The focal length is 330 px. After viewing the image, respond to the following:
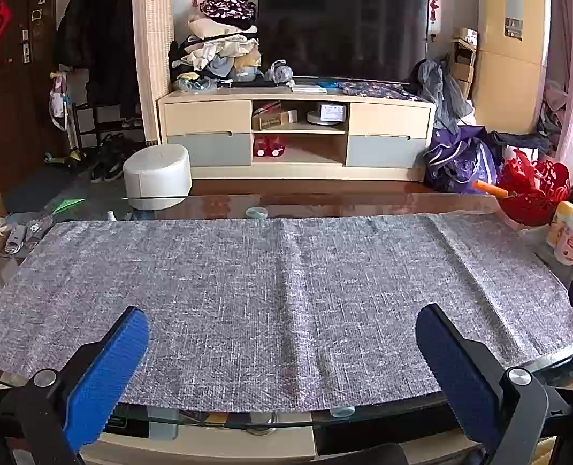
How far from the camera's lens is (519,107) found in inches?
59.96

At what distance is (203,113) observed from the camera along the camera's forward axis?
1560mm

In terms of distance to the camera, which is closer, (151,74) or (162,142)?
(151,74)

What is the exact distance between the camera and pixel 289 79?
171.1cm

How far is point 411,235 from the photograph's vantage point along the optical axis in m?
0.590

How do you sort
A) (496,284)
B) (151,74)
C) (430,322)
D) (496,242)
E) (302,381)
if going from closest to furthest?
(430,322), (302,381), (496,284), (496,242), (151,74)

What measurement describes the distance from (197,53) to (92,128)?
92.4 cm

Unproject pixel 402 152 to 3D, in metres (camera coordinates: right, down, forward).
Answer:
(0.631, -0.434, 1.682)

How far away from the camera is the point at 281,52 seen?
1.721m

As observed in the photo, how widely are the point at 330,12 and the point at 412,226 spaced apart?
64.07 inches

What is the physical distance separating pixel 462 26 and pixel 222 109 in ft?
5.625

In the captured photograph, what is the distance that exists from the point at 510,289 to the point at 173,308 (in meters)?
0.526

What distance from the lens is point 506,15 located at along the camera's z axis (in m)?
1.311

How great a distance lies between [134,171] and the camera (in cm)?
126.0

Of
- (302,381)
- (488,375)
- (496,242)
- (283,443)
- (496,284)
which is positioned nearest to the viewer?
(488,375)

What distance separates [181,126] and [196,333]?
1435 millimetres

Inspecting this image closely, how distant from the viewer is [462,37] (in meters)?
1.532

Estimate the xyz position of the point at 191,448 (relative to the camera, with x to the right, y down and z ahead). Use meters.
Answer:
(-0.136, 0.318, 0.391)

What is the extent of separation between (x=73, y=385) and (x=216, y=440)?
0.437 m

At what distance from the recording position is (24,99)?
1650mm

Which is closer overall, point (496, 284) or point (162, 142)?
point (496, 284)

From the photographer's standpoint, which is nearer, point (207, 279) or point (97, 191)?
point (207, 279)

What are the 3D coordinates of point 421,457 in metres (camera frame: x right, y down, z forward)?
(0.269, 0.455, 0.506)
